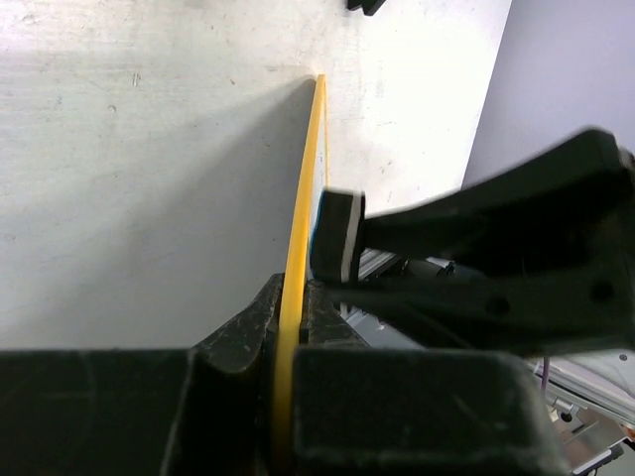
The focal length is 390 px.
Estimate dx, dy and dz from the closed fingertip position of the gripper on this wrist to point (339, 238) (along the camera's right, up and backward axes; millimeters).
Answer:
(18, 18, -12)

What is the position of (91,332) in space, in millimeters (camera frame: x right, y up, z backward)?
(-133, -56, -236)

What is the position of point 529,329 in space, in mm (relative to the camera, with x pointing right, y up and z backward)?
(80, -32, -141)

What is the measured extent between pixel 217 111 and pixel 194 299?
13.9 centimetres

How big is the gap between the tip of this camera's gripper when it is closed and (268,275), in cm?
21.3

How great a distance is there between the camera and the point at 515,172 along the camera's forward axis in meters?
0.160

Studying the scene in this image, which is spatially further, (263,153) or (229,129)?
(263,153)

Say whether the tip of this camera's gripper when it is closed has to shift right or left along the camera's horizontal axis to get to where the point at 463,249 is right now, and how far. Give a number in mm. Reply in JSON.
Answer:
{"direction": "right", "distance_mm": 82}

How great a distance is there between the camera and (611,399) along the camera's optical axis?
0.745m

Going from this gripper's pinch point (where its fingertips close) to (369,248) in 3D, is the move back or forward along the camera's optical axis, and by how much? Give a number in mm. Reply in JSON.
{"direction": "forward", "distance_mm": 53}

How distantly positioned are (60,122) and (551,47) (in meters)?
0.743

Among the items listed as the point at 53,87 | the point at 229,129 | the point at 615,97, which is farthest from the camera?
the point at 615,97

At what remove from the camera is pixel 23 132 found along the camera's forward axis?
17.3 centimetres

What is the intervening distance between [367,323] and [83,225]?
486 mm

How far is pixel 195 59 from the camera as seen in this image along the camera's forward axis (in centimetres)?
22.6

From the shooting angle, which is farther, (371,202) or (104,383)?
(371,202)

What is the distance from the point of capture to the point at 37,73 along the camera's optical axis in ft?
0.555

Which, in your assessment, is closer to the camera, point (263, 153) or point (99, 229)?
point (99, 229)

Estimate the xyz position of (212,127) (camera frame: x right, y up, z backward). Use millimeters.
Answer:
(-63, 74, -252)

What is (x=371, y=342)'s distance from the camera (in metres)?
0.660

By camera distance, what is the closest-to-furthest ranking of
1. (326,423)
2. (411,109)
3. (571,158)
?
(326,423), (571,158), (411,109)

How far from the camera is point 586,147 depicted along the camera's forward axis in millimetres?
142

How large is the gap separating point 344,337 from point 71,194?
17.7 cm

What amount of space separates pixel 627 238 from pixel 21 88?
0.244 m

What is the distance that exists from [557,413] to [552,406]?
78mm

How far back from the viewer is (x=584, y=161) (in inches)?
5.55

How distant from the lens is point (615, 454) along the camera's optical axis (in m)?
0.759
